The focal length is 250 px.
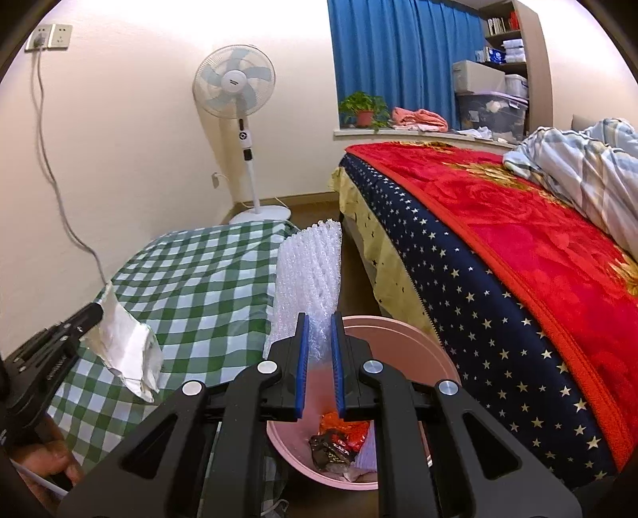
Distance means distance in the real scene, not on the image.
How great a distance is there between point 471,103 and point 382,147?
5.590ft

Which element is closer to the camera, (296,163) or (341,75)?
(296,163)

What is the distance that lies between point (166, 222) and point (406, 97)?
218.9cm

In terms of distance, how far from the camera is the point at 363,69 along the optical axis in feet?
5.453

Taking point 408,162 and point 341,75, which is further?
point 341,75

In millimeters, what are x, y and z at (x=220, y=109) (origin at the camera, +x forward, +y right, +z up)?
(1069, -532, 830)

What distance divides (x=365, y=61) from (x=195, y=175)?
180.5 centimetres

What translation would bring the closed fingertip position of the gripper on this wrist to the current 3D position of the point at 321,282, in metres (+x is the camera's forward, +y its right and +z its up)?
(0.008, 0.001, 0.025)

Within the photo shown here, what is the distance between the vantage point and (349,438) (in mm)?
371

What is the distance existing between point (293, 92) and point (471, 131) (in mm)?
1506

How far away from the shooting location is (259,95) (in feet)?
3.503

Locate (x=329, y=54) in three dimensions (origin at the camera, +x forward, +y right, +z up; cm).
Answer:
(114.6, 6.7, 132.0)

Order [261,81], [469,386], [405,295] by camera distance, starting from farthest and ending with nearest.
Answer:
1. [261,81]
2. [405,295]
3. [469,386]

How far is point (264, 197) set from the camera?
163.2cm

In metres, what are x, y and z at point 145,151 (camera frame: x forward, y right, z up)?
(0.633, -0.603, 0.387)

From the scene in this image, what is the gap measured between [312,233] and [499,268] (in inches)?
8.20

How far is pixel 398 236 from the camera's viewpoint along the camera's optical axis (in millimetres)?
438

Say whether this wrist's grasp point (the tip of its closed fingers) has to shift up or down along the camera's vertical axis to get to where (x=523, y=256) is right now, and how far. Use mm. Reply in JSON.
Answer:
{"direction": "up", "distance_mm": 43}

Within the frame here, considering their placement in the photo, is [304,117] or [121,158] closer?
[121,158]

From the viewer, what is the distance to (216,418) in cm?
6.2

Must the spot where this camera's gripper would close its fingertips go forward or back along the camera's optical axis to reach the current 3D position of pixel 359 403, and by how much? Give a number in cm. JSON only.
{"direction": "back", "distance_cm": 6.4}

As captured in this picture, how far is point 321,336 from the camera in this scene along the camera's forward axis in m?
0.122

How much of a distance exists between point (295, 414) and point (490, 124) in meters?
2.392

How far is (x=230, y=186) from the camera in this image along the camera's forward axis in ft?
5.131

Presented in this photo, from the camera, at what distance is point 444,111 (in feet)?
6.063

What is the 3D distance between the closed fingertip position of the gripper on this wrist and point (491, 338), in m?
0.190

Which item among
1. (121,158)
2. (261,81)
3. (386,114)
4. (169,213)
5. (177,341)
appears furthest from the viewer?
(386,114)
